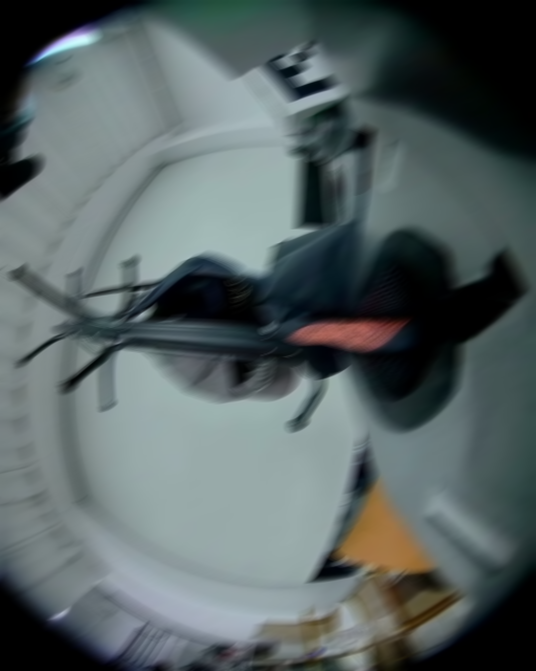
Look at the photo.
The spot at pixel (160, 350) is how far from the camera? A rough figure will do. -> Roughly 0.22 meters.
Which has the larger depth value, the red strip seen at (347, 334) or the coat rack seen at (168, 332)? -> The coat rack.
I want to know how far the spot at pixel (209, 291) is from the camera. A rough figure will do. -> Roughly 0.22 meters.
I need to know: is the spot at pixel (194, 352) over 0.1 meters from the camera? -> Yes.
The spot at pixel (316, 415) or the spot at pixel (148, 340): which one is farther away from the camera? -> The spot at pixel (316, 415).
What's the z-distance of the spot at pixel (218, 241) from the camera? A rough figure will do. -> Roughly 0.71 meters.
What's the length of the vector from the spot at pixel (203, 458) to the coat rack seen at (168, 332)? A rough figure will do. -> Roughly 0.59 meters.
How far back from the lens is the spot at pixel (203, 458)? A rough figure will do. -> Roughly 0.51 meters.
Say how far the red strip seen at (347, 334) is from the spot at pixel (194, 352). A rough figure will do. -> Roughly 0.20 meters.
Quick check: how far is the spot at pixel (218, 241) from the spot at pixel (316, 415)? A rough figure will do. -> Roughly 0.89 meters.
